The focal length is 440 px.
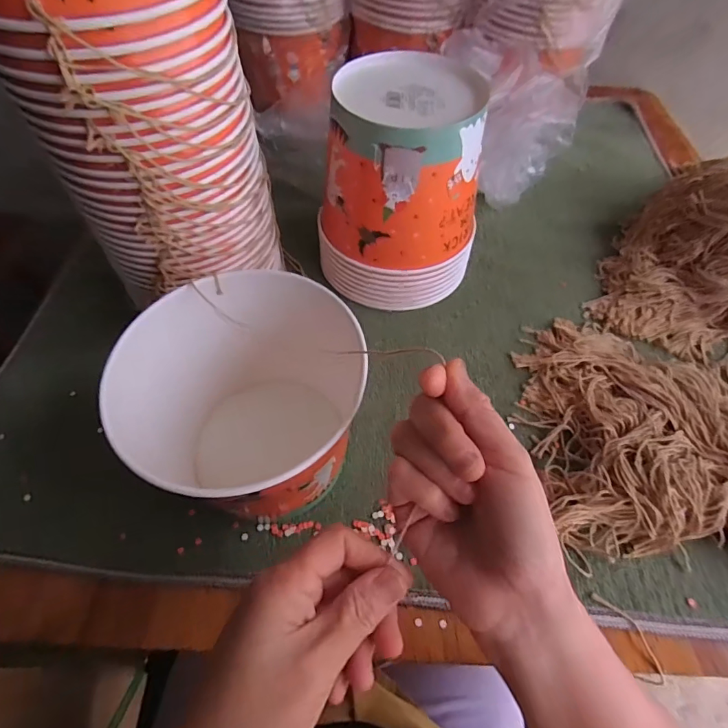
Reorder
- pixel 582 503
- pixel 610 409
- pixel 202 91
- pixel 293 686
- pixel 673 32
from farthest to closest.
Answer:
pixel 673 32 → pixel 610 409 → pixel 582 503 → pixel 202 91 → pixel 293 686

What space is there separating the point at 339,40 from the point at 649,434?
0.622m

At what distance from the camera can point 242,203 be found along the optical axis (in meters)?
0.378

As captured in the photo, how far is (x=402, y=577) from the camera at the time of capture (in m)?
0.221

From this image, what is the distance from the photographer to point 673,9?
733mm

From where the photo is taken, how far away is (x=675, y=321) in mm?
461

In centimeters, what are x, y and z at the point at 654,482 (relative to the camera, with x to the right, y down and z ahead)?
(22.0, 9.0, 33.8)

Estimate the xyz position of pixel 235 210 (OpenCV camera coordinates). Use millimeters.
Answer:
(-110, -132, 375)

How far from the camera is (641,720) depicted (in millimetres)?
216

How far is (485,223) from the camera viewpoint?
1.868 feet

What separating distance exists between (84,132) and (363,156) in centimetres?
19.8

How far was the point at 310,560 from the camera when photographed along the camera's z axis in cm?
21.1

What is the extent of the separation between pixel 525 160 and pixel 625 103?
1.184 feet

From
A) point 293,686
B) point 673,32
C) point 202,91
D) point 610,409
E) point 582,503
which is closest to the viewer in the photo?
point 293,686

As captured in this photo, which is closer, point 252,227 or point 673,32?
point 252,227

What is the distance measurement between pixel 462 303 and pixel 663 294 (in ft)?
0.671

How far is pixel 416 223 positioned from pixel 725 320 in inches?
13.07

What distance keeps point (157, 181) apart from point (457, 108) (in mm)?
248

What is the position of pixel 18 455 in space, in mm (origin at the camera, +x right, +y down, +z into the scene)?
(-300, 79, 378)

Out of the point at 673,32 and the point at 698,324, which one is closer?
the point at 698,324

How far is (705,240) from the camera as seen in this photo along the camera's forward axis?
46.1 centimetres

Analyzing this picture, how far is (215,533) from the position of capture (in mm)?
352
